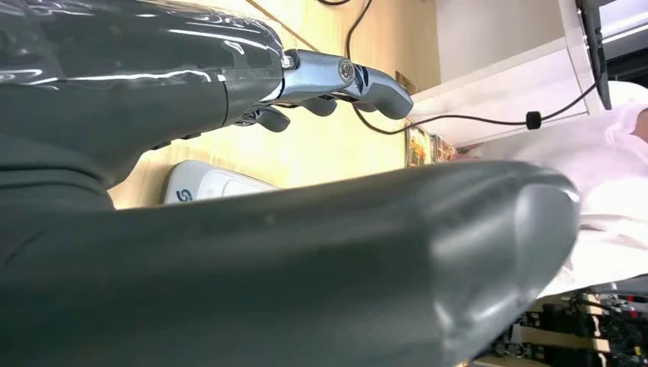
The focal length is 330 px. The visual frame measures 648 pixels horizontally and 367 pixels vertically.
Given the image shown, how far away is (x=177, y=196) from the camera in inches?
9.14
